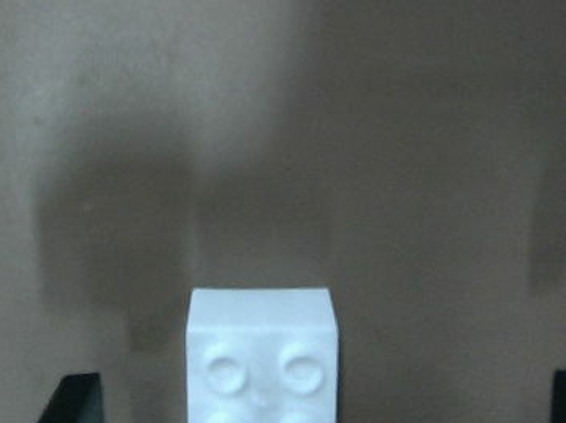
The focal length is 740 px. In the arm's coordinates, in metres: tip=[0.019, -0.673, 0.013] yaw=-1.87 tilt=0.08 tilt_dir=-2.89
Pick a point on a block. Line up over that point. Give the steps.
Block: pixel (262, 396)
Where the gripper would land: (330, 380)
Gap right in the image ≈ -0.015 m
Gap up in the image ≈ -0.005 m
Image right, in the arm's axes = (cos(yaw), sin(yaw)) = (cos(-1.87), sin(-1.87)) = (-0.295, -0.956)
Image up, in the arm's axes = (-sin(yaw), cos(yaw)) = (0.956, -0.295)
Move = gap right × image right + gap up × image up = -0.015 × (-0.295, -0.956) + (-0.005) × (0.956, -0.295) = (0.000, 0.016) m
Goal = tip + move = (0.019, -0.673) + (0.000, 0.016) = (0.019, -0.657) m
Distance to move = √(0.000² + 0.016²) = 0.016 m
Lined up to begin with (within 0.02 m)? 0.016 < 0.02, so yes
